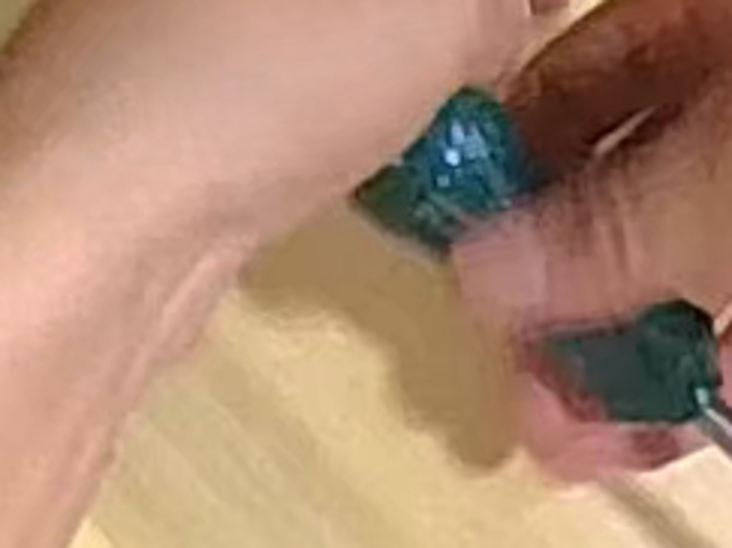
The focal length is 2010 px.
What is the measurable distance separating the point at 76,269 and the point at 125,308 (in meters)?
0.012

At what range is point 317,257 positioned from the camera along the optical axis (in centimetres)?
39.4

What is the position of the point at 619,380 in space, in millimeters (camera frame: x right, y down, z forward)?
(41, 18, 345)

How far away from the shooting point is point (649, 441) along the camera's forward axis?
0.369 metres

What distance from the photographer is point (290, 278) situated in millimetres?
393

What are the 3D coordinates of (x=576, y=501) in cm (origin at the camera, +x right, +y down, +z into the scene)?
(3.9, 4.3, 39.3)

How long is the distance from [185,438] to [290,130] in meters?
0.120

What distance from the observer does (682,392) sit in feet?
1.130

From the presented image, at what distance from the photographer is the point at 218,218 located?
0.269 meters

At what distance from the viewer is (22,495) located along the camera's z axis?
25.2cm

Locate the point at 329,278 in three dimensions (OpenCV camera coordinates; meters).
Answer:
(-0.007, 0.001, 0.395)

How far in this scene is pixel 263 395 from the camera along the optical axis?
387mm

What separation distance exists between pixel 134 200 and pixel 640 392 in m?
0.119

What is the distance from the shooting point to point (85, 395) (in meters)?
0.261

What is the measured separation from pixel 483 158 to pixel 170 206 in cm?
8.7

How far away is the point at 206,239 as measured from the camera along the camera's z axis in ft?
0.888
